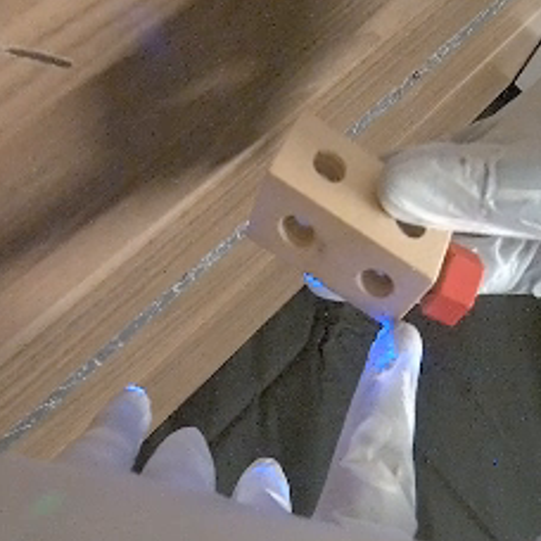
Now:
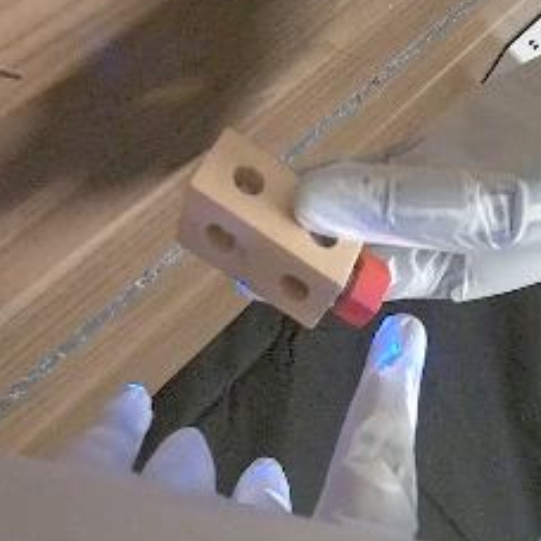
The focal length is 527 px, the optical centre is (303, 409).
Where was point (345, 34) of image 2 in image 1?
[390, 24]
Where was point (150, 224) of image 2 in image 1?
[190, 225]
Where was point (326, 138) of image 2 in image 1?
[363, 136]
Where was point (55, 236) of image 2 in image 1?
[97, 238]
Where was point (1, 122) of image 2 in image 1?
[48, 114]
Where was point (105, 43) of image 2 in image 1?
[157, 29]
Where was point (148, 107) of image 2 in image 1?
[195, 100]
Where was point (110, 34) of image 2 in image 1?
[162, 18]
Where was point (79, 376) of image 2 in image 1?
[113, 384]
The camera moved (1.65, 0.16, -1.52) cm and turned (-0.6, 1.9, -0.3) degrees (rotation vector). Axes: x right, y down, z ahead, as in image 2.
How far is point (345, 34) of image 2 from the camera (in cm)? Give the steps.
Match in image 1: (390, 24)
Lens distortion: small, but non-square pixels can throw off triangulation
Depth ~ 32.4 cm
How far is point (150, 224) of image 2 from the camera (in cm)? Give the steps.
Match in image 1: (190, 225)
Lens distortion: small, but non-square pixels can throw off triangulation
Depth ~ 30.3 cm
